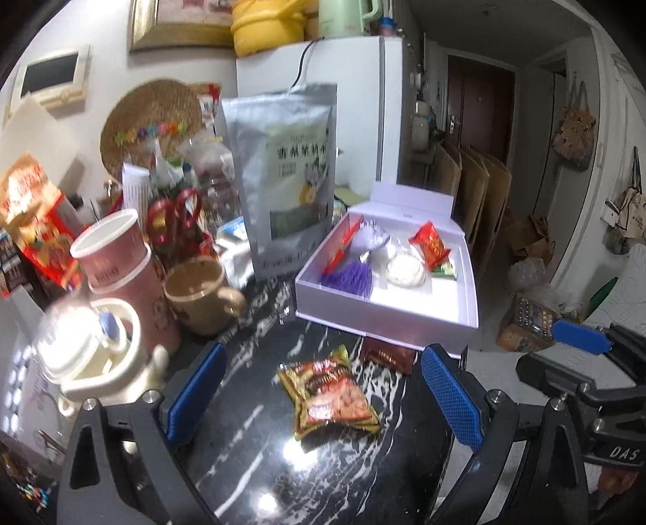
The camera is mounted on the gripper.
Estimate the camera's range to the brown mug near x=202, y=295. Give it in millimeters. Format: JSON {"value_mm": 252}
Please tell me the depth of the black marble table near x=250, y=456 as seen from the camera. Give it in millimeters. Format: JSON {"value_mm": 180}
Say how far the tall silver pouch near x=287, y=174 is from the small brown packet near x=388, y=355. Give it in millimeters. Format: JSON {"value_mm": 263}
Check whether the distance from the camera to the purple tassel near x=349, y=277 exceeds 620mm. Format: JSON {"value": false}
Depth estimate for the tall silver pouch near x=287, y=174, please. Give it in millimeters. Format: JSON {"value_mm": 316}
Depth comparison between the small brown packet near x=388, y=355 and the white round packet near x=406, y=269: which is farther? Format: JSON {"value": "white round packet"}
